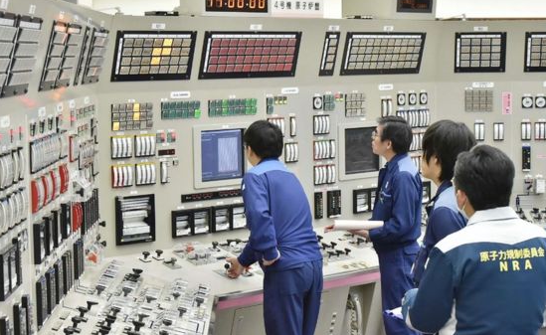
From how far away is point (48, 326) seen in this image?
11.8 feet

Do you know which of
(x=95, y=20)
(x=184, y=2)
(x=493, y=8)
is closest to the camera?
(x=95, y=20)

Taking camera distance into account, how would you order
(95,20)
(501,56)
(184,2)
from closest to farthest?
(95,20), (184,2), (501,56)

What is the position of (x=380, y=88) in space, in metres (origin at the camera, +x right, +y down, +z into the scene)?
(0.74, -0.54, 6.07)

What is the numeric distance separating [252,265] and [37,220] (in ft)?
6.07

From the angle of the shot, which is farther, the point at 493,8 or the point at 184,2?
the point at 493,8

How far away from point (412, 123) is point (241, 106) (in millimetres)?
1395

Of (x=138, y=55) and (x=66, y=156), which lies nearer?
(x=66, y=156)

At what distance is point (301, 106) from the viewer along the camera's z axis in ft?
18.8

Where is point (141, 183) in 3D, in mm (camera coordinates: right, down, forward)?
(-758, 92, 5101)

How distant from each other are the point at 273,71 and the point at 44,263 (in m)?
2.44

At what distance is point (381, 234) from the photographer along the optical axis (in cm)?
467

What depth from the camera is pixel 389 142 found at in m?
4.81

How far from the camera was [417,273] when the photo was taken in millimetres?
3510

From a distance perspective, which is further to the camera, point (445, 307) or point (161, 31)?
point (161, 31)

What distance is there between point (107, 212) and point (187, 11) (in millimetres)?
1264

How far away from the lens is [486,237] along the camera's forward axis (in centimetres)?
282

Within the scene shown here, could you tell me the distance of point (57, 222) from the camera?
12.2 feet

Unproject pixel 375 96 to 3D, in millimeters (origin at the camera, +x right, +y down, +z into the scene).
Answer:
(702, -484, 6054)

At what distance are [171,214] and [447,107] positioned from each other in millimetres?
2286

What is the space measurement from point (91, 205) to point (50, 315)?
1010 mm

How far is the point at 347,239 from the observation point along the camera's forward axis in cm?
579

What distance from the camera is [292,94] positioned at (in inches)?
224
